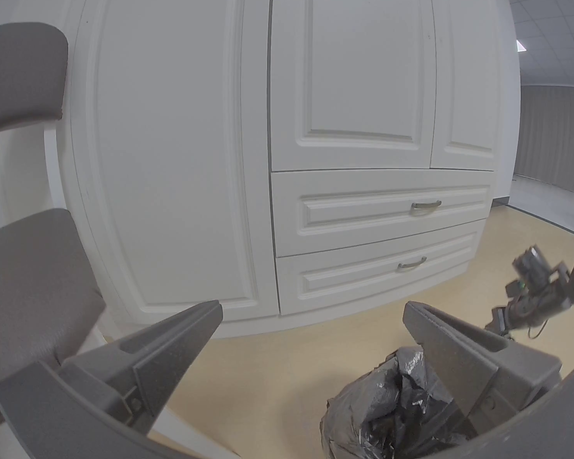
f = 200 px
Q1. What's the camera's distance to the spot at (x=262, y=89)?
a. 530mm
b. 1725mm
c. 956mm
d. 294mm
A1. d. 294mm

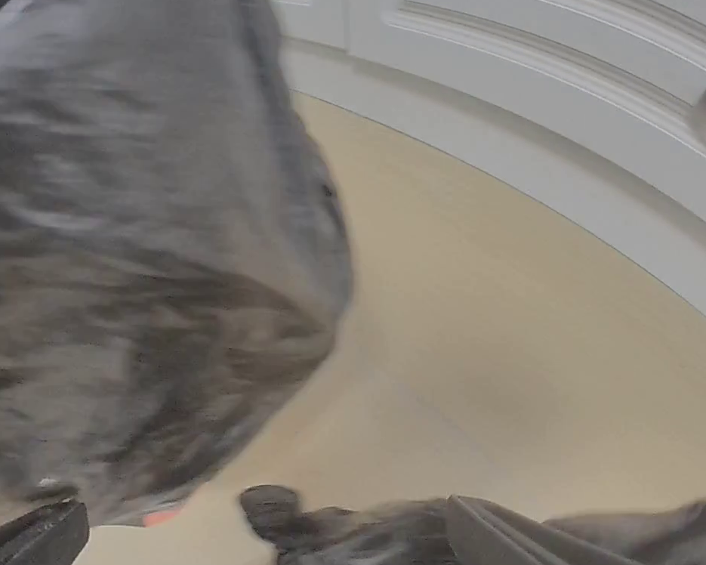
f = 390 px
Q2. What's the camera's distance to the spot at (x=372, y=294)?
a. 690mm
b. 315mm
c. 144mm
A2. b. 315mm

